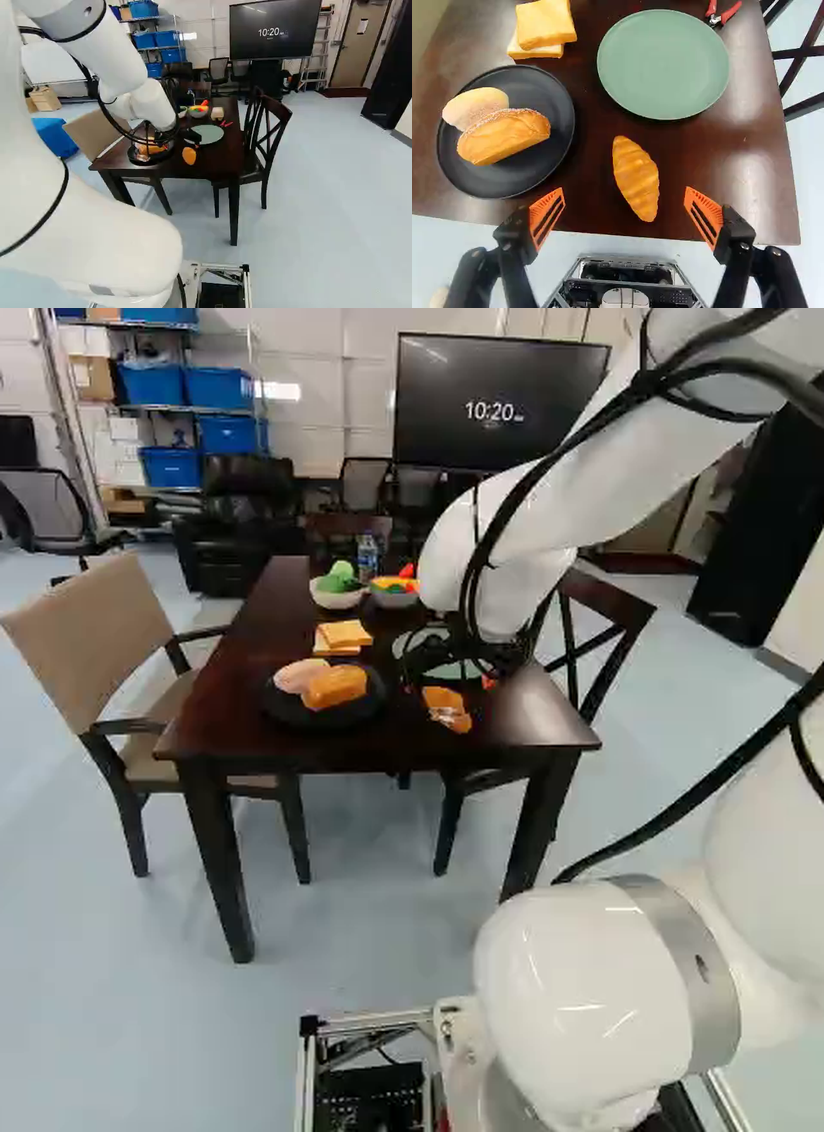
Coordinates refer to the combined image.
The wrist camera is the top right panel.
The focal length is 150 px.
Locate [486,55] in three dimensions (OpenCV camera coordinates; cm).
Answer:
(-30.8, -23.5, 33.2)

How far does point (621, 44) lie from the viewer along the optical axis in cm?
31.6

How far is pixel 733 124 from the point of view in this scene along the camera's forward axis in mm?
287

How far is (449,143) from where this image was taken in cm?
27.4

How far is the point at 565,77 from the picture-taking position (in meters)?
0.316

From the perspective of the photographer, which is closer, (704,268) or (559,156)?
(559,156)

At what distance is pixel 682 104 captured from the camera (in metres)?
0.289

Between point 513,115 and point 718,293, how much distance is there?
29.7cm

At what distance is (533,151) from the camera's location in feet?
0.915

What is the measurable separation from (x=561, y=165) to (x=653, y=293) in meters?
0.681

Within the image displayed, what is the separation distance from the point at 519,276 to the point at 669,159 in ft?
0.805

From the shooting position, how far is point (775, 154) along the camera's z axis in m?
0.273

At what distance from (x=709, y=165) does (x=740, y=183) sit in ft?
0.196

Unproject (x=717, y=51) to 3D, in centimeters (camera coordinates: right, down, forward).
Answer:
(19.1, -22.1, 30.4)

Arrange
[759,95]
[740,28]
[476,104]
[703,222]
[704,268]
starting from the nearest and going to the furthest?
1. [703,222]
2. [476,104]
3. [759,95]
4. [740,28]
5. [704,268]

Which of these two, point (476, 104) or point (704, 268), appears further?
point (704, 268)

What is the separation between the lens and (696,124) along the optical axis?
289 millimetres

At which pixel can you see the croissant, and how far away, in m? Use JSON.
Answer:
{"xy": [637, 179], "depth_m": 0.223}
